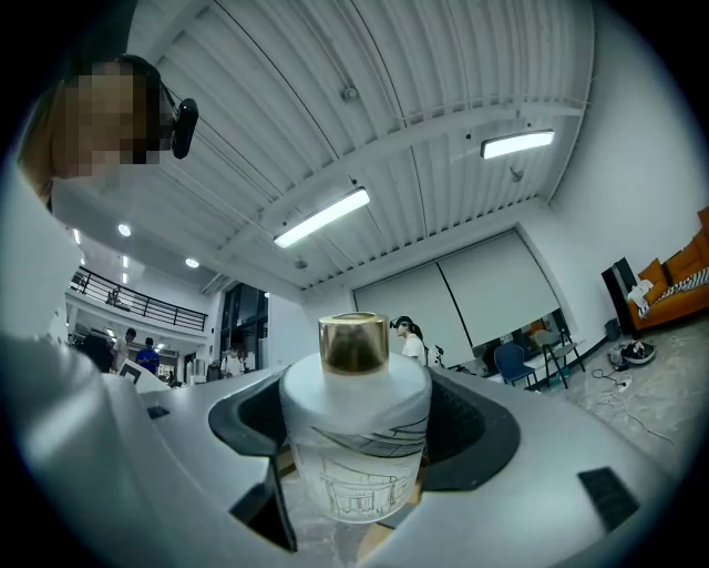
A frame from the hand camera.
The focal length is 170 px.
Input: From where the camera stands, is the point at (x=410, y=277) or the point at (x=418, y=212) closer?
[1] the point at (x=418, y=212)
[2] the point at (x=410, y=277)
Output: [1] the point at (x=418, y=212)
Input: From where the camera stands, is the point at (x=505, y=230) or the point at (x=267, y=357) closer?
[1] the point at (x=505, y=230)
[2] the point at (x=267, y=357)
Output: [1] the point at (x=505, y=230)
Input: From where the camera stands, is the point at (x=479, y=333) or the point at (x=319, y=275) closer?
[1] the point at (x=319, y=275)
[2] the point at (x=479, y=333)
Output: [2] the point at (x=479, y=333)
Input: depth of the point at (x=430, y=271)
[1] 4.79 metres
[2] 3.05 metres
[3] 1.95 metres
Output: [2] 3.05 metres
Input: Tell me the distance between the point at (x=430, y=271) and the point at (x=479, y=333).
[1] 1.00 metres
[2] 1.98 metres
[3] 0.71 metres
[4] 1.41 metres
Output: [4] 1.41 metres
